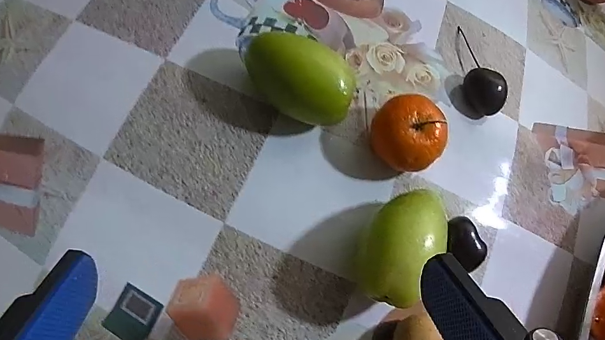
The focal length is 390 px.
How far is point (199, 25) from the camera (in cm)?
20.9
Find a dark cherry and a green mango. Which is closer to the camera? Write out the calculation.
Dark cherry: at (484, 88), depth ~ 18.7 cm
Green mango: at (297, 71), depth ~ 16.6 cm
Depths: 16.6 < 18.7
Answer: green mango
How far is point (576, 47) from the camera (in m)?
0.225
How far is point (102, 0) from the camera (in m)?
0.213
